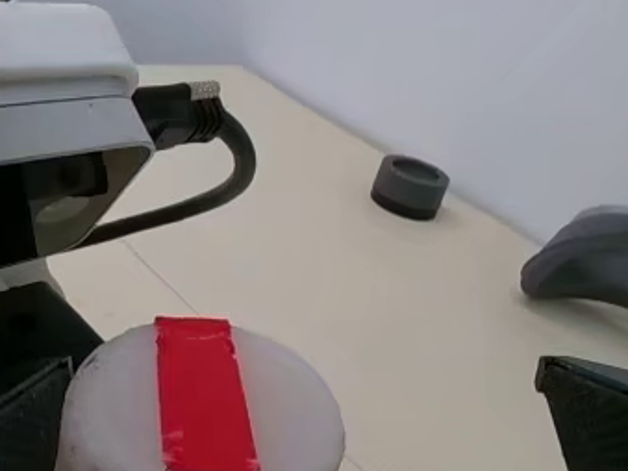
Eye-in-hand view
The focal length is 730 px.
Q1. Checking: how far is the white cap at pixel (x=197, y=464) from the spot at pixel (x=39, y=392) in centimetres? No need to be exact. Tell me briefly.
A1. Straight line: 2 centimetres.

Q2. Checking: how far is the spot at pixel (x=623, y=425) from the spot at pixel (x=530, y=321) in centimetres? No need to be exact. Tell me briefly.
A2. Straight line: 50 centimetres.

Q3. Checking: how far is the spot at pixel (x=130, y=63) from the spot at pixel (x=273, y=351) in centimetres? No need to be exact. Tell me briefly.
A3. Straight line: 5 centimetres.

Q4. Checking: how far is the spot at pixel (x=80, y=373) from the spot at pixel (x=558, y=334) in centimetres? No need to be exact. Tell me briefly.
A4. Straight line: 51 centimetres.

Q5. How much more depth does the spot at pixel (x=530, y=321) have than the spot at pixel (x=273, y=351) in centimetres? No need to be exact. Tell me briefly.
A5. Looks like 45 centimetres.

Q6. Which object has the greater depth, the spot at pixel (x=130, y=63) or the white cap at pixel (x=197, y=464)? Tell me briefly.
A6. Farther: the spot at pixel (x=130, y=63)

